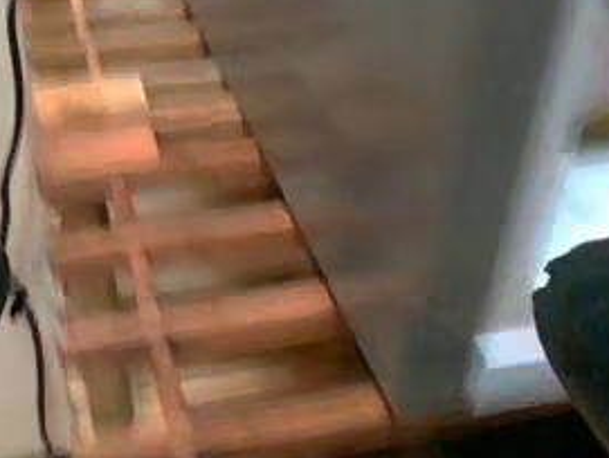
What's the z-distance of point x=228, y=214 from the camera?
13.8 inches
Check: point x=255, y=113 nearer than 8 inches to camera?
no
From where this photo was taken, how far away is point x=88, y=117?
15.0 inches
what depth is point x=450, y=230 at
9.0 inches
